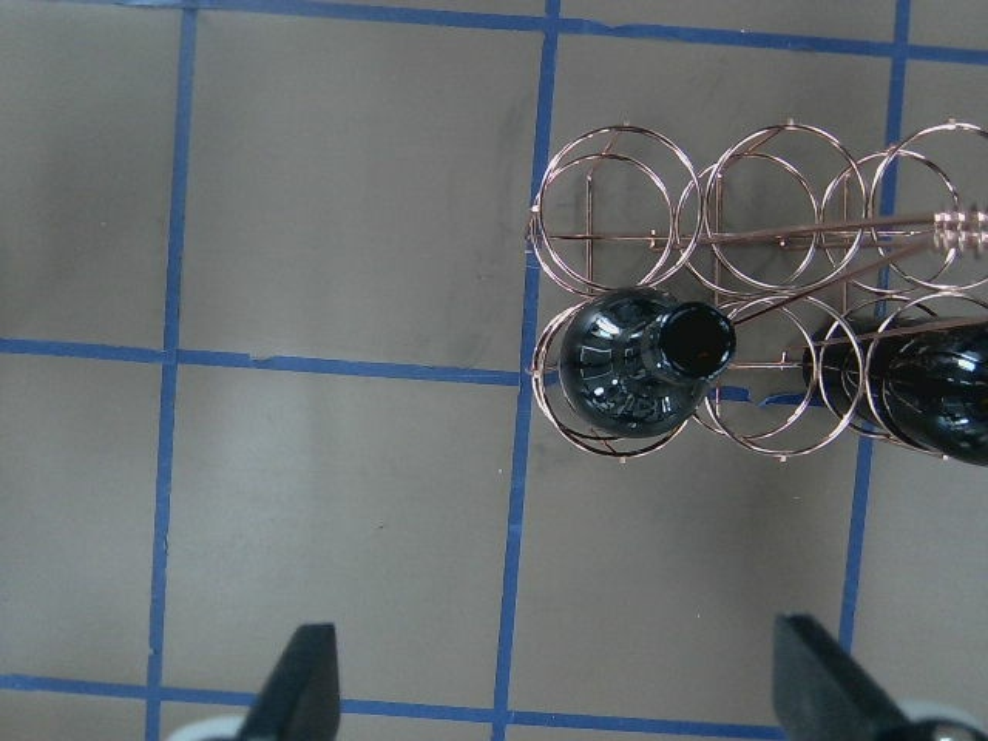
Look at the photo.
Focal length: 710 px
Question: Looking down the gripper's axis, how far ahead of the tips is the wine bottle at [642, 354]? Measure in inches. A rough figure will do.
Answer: about 4 in

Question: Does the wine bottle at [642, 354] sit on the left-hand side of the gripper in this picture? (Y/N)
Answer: N

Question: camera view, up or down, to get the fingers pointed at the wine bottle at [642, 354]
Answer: up

